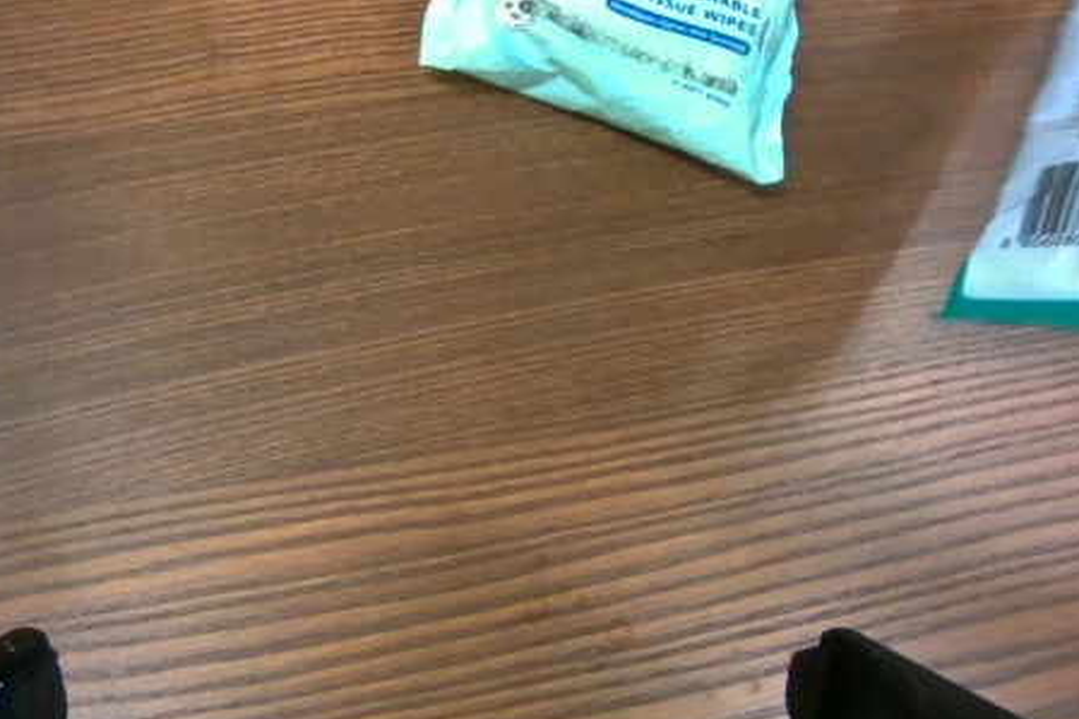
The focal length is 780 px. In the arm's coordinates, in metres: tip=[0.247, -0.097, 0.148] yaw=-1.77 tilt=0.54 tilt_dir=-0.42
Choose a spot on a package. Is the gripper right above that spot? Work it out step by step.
Package: at (642, 42)
Where the gripper would land: (371, 533)
Gap right in the image ~ 0.084 m
Gap up in the image ~ 0.157 m
Image right, in the arm's axes = (cos(yaw), sin(yaw)) = (cos(-1.77), sin(-1.77)) = (-0.198, -0.980)
Image up, in the arm's axes = (-sin(yaw), cos(yaw)) = (0.980, -0.198)
Move = gap right * image right + gap up * image up = 0.084 * (-0.198, -0.980) + 0.157 * (0.980, -0.198) = (0.137, -0.113) m
Target = tip + move = (0.247, -0.097) + (0.137, -0.113) = (0.384, -0.210) m
Distance to move = sqrt(0.137**2 + (-0.113)**2) = 0.178 m
Lined up (within 0.02 m)? 0.178 >= 0.02, so no
